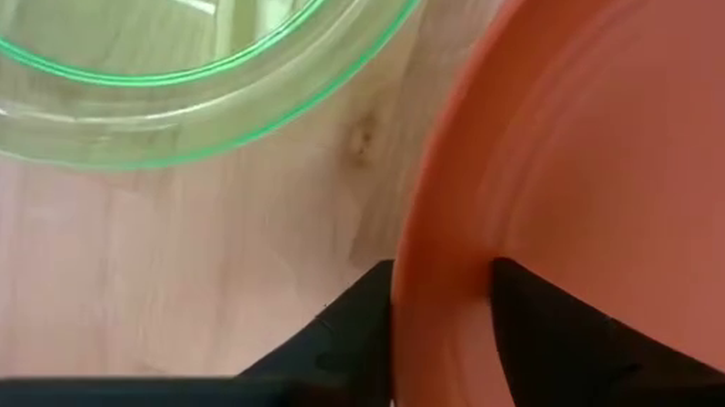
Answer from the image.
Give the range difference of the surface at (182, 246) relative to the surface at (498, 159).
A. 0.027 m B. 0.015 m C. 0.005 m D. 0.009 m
A
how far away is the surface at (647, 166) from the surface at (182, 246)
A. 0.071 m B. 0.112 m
B
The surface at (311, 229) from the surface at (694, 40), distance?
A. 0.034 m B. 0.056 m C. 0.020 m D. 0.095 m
D
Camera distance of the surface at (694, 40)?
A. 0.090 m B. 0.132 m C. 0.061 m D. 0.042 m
A
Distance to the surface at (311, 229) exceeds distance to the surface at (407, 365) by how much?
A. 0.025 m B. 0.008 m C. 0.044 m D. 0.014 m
A
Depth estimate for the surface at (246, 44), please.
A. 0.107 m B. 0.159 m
A
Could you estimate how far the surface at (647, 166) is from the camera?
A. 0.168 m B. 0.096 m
B
